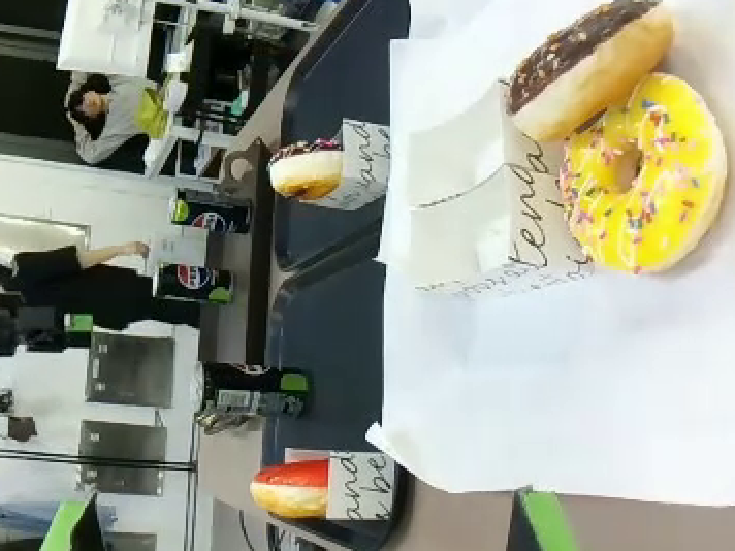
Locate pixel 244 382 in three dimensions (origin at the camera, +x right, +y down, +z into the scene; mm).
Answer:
(-117, 104, 714)

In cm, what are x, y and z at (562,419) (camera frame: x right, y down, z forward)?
(9.7, 7.0, 35.9)

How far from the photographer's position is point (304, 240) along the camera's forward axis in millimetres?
769

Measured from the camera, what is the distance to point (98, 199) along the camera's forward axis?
131.06 inches

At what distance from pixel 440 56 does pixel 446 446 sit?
24.4cm

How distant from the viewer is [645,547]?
1.072ft

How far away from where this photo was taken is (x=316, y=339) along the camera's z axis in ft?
2.338

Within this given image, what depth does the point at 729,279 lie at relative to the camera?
27.6 centimetres

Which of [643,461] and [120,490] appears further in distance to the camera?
[120,490]

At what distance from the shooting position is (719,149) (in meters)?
0.272

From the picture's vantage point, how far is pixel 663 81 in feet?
0.964

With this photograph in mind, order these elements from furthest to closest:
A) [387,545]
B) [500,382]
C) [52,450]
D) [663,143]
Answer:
1. [52,450]
2. [387,545]
3. [500,382]
4. [663,143]

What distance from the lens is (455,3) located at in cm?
48.9

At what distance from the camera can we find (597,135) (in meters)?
0.327

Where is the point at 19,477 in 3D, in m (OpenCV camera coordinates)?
(-1.569, 0.924, 3.087)

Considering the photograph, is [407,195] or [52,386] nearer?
[407,195]

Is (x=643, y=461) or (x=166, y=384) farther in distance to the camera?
(x=166, y=384)

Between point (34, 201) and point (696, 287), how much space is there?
11.099 feet

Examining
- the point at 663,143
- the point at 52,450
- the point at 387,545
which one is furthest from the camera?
the point at 52,450

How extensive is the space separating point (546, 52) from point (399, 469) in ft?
1.083

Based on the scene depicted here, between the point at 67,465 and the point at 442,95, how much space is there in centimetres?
321.3

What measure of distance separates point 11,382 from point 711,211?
3361 millimetres

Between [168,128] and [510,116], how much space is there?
7.186ft
